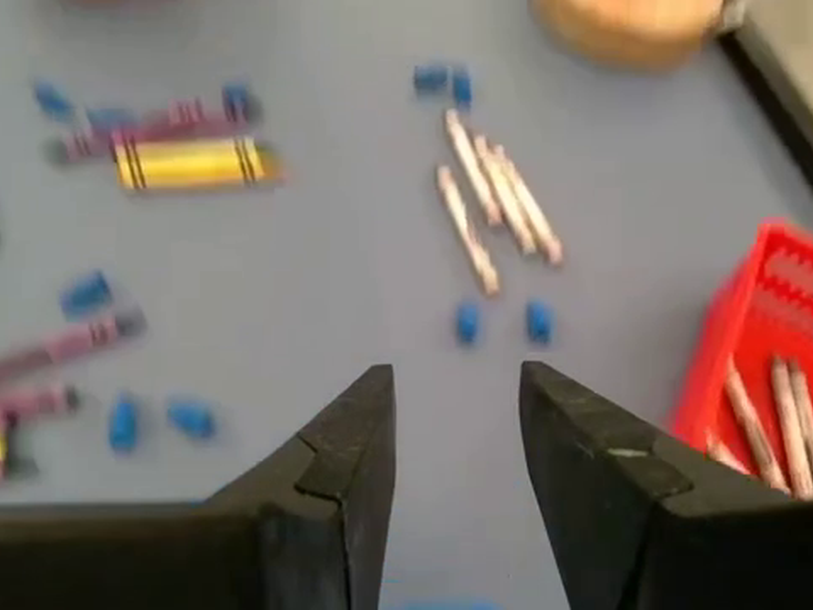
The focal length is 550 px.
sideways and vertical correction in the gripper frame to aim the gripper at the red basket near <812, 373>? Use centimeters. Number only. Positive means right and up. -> [21.5, -8.8]
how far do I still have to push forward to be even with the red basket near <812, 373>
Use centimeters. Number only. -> 17.6
